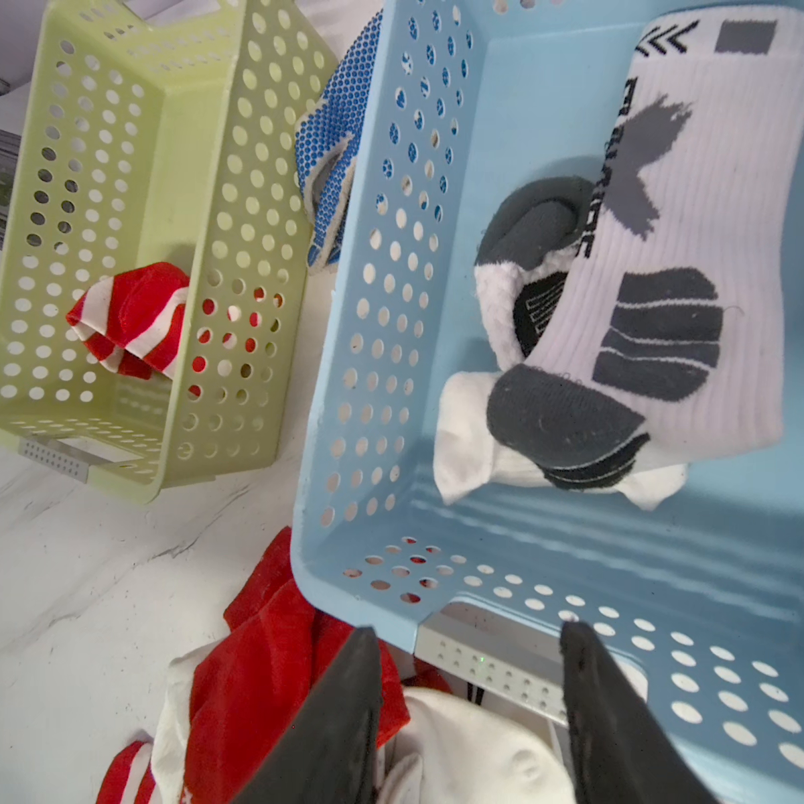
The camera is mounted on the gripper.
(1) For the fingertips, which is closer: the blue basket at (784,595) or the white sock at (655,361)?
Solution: The white sock.
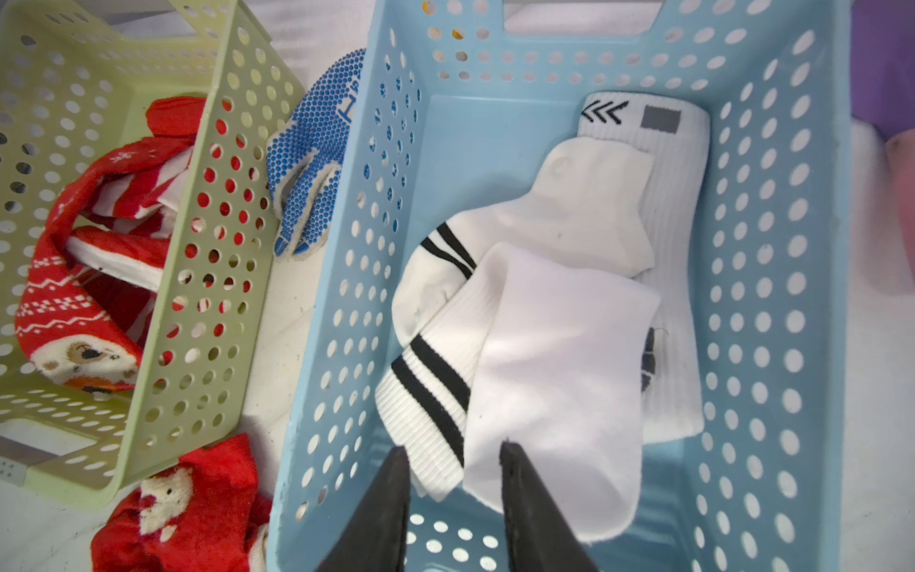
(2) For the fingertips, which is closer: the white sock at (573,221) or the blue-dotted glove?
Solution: The white sock.
